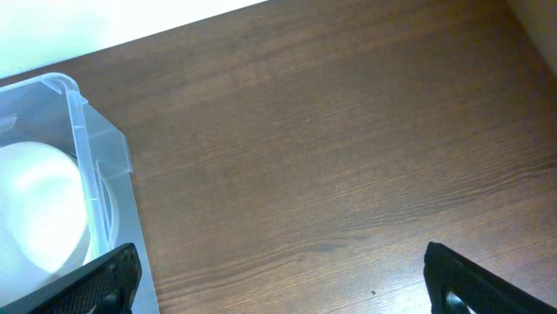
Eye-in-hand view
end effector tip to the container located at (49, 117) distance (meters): 0.385
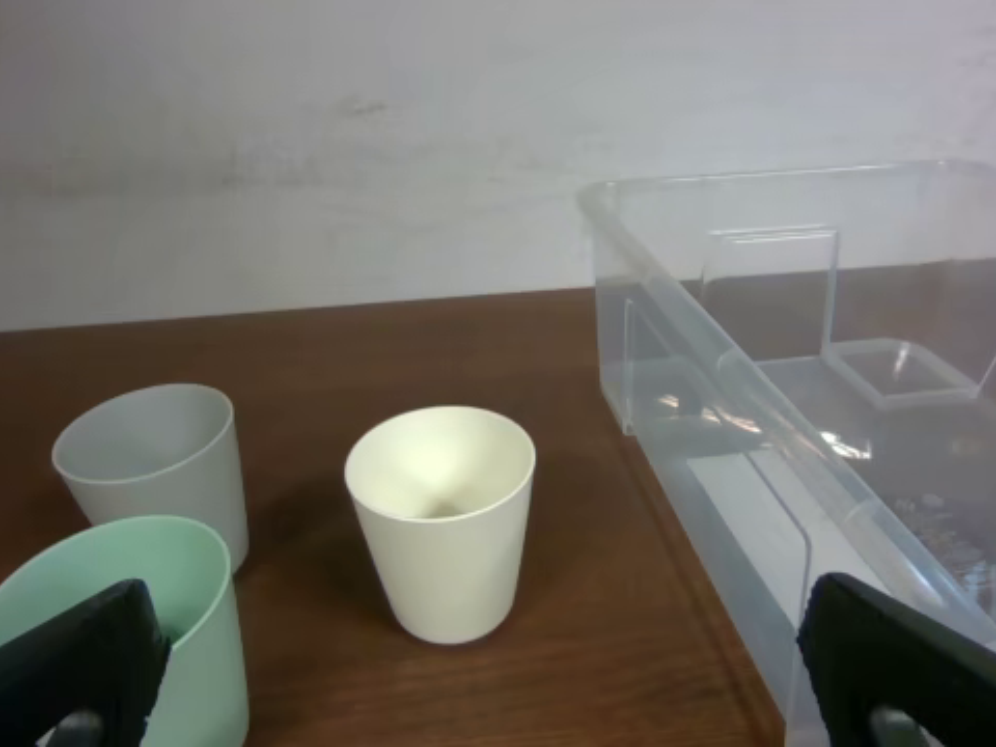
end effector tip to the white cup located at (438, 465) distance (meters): 0.221
